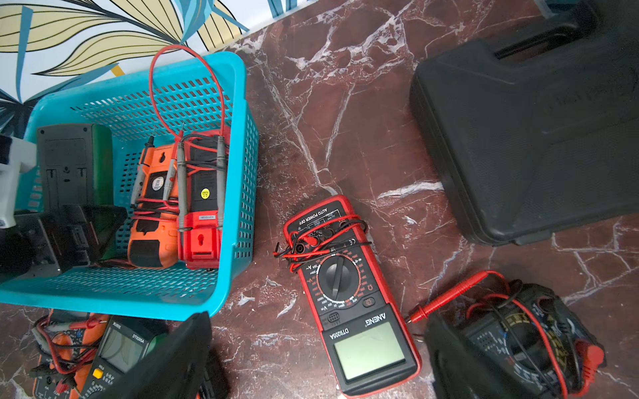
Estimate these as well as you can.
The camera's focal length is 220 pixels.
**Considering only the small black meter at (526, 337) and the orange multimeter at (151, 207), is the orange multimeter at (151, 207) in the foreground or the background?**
the background

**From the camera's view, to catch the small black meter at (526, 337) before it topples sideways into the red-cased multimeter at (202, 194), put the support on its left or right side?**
left

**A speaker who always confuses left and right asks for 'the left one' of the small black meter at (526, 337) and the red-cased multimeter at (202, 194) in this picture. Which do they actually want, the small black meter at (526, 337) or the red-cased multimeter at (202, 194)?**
the small black meter

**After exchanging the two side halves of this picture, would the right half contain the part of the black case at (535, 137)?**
no

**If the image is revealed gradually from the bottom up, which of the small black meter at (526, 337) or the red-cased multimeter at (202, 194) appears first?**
the small black meter

